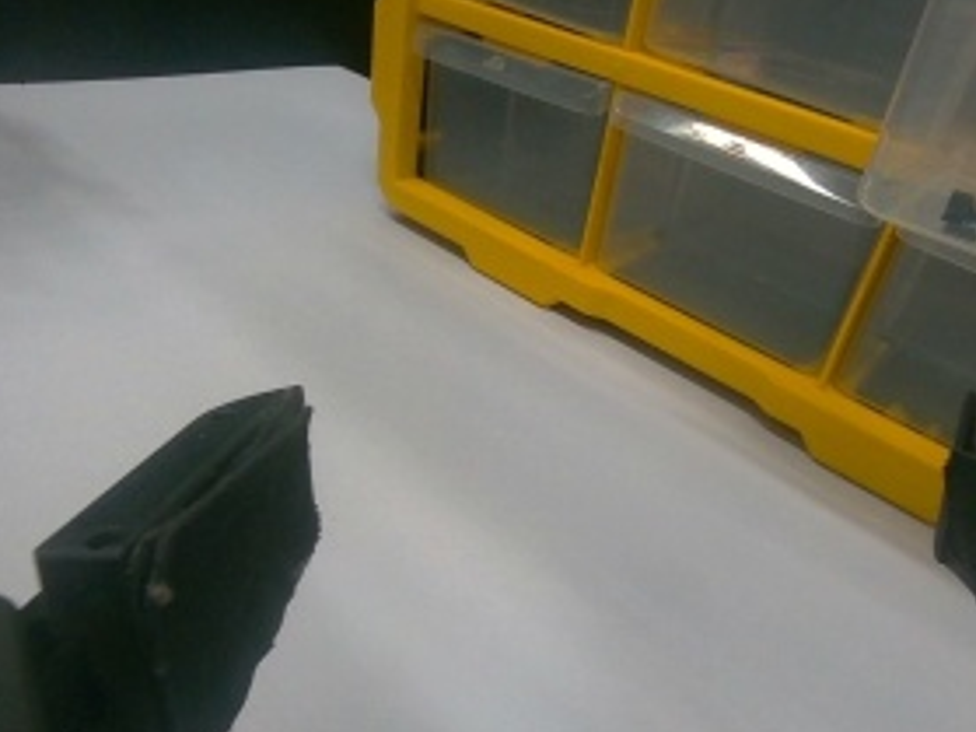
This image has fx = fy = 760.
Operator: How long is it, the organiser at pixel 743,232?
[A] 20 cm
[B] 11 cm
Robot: B
